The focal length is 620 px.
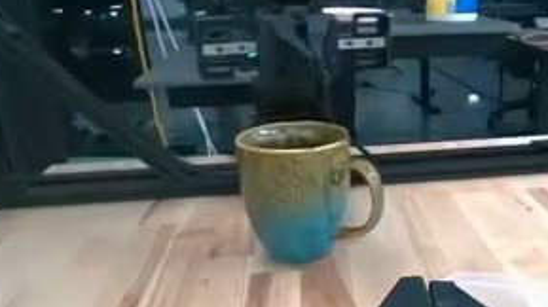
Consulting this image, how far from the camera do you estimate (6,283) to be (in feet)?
1.919

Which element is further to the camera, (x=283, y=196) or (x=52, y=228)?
(x=52, y=228)

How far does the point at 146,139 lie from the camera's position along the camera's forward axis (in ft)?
2.655

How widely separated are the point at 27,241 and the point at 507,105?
10.065ft

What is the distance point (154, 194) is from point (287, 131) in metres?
0.264

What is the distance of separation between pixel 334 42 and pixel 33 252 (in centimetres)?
36.5

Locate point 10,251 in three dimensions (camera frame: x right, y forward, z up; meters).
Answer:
(-0.261, 0.660, -0.100)

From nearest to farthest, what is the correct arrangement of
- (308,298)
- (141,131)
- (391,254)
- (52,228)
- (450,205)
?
1. (308,298)
2. (391,254)
3. (450,205)
4. (52,228)
5. (141,131)

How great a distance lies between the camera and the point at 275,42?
55.7 centimetres

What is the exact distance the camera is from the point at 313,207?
528mm

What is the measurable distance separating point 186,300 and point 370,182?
0.597 feet

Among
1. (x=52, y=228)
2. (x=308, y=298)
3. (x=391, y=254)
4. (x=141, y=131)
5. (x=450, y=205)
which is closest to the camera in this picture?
(x=308, y=298)

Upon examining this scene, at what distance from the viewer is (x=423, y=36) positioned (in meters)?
1.264

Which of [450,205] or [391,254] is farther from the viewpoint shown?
[450,205]

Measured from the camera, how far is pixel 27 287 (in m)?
0.576

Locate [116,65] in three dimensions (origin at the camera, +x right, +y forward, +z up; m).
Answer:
(-0.900, 3.848, 0.510)

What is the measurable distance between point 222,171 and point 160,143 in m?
0.086

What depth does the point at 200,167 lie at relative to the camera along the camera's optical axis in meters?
0.834

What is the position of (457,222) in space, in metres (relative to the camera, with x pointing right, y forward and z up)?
(0.194, 0.621, -0.073)

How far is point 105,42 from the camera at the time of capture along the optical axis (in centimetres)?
383.5

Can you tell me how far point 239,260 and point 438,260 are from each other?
186mm

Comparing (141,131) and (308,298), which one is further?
(141,131)

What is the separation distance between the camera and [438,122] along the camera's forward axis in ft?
11.685
